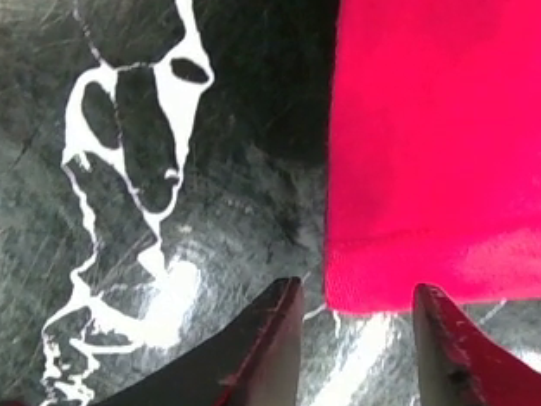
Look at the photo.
(1) From the viewpoint of this shot, is the surface at [282, 284] under 6 cm away? Answer yes or no.
Solution: No.
(2) how far apart the surface at [137, 49] and the surface at [135, 280]
Roughly is fine. Use a full sentence.
Solution: From the surface at [137, 49] to the surface at [135, 280] it is 6 cm.
(3) the depth at the surface at [127, 25]? Roughly is fine. Use a full sentence.
Solution: From the viewpoint of this photo, the surface at [127, 25] is 13 cm away.
(4) What's the range from the camera to the surface at [137, 49]? Roughly is fine. Use a full sentence.
Solution: The surface at [137, 49] appears at a camera distance of 13 cm.
(5) Quick one: depth of the surface at [30, 175]? Roughly is fine. Use a full sentence.
Solution: Relative to the camera, the surface at [30, 175] sits at a depth of 14 cm.
(6) Which one's further back, the surface at [120, 370] or the surface at [534, 45]? Use a full sentence.
Solution: Between the surface at [120, 370] and the surface at [534, 45], the more distant from the lens is the surface at [120, 370].
(7) Estimate the distance from the camera to the surface at [135, 280]. Roughly is fine. Use a full sentence.
Solution: The surface at [135, 280] sits 16 cm from the camera.
